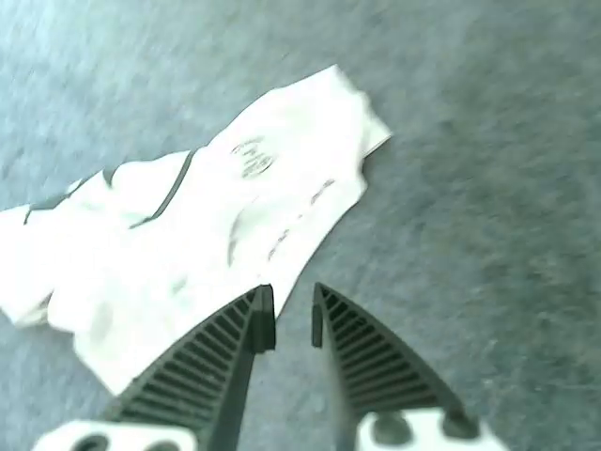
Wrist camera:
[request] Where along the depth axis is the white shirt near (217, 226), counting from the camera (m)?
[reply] 0.281 metres.
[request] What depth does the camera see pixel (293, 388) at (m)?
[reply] 0.278 metres.
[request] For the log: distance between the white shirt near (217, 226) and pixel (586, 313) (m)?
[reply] 0.242 metres.
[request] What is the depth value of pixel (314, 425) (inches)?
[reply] 10.9 inches.
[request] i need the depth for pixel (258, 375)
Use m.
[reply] 0.279 metres.
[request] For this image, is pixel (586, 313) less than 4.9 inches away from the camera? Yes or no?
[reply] No.
